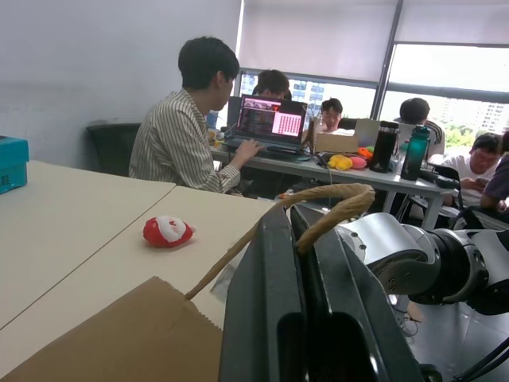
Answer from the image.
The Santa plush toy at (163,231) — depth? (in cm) 49.7 cm
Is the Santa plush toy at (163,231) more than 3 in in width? no
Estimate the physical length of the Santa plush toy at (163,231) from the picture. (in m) 0.086 m
